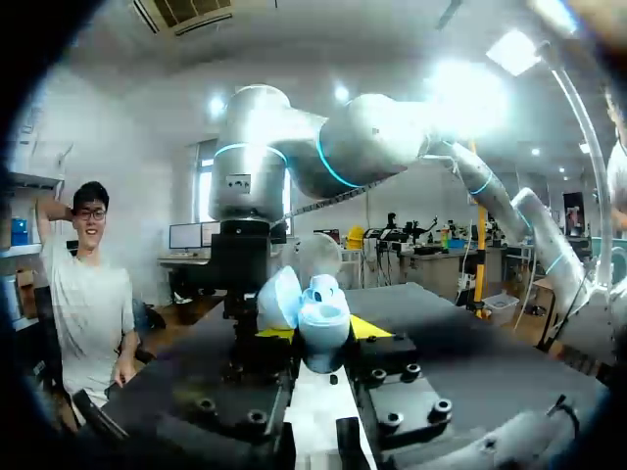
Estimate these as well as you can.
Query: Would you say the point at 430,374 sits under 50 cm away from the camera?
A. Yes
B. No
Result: A
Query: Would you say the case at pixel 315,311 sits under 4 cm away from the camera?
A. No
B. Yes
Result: A
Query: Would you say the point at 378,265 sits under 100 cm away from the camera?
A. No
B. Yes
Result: A
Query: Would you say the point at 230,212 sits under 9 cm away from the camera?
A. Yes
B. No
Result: B
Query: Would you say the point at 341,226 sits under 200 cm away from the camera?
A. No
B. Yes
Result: A
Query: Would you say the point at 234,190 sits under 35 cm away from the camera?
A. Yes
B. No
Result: A
